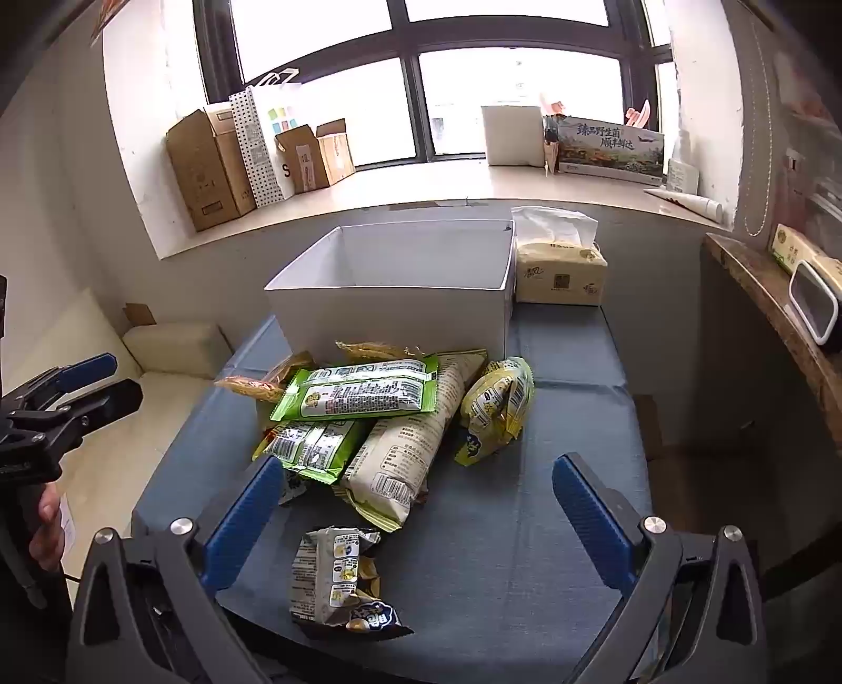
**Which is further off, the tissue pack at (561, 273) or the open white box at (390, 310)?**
the tissue pack

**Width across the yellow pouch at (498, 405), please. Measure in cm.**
5.8 centimeters

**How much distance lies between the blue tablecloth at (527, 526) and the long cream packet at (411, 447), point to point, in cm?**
12.0 centimeters

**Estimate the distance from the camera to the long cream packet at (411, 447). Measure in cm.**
24.2 centimeters

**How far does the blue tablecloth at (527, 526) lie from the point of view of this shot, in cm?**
23.4 centimeters

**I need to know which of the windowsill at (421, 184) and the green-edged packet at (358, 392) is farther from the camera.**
the windowsill

